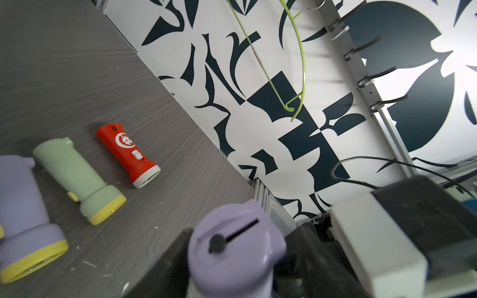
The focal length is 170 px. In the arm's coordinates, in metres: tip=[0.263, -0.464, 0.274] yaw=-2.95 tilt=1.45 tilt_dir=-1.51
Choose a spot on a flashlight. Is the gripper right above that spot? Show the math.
Flashlight: pixel (101, 199)
Spot straight below the gripper: below the picture
Error right in the picture ~ -0.060 m
Error up in the picture ~ 0.091 m
Picture right, in the arm's axes = (cos(yaw), sin(yaw)) = (cos(-2.95), sin(-2.95)) = (-0.982, -0.190)
Picture up, in the arm's axes = (-sin(yaw), cos(yaw)) = (0.190, -0.982)
Move = error right * picture right + error up * picture up = -0.060 * (-0.982, -0.190) + 0.091 * (0.190, -0.982) = (0.076, -0.078) m
New position = tip + move = (0.263, -0.464) + (0.076, -0.078) = (0.339, -0.542) m
Length of the move = sqrt(0.076**2 + (-0.078)**2) = 0.109 m
Lined up (within 0.02 m)? 0.109 >= 0.02, so no
